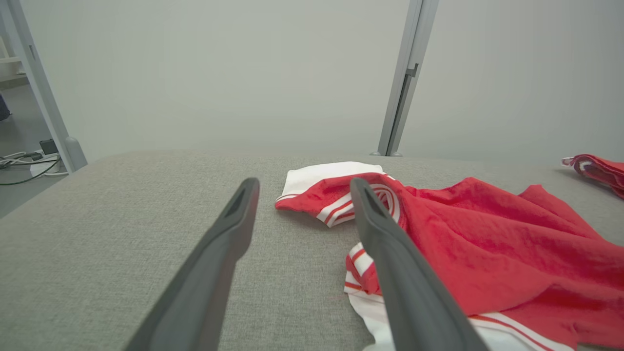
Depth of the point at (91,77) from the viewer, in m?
0.664 m
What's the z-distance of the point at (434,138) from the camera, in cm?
75.2 cm
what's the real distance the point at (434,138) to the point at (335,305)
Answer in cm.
70.2 cm
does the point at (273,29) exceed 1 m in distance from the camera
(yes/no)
no
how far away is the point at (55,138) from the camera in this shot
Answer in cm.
77.3 cm
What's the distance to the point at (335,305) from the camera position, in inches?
7.4 in
